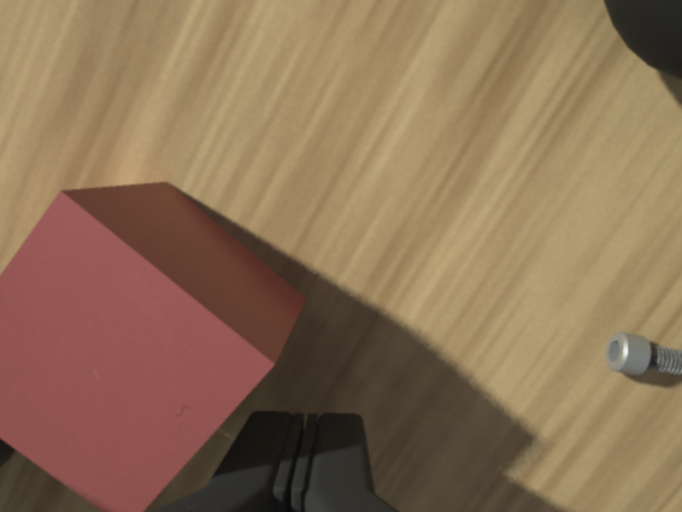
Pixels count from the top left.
the cube at (x=123, y=340) lateral side vs the fingertips: Left.
fingertip distance (the bolt at (x=664, y=359)): 7.0 cm.
distance from camera to the cube at (x=123, y=340): 7.0 cm.
required gripper move to reach the surface at (x=299, y=402): Left: 0.3 cm, up: 0.5 cm, forward: 1.1 cm.
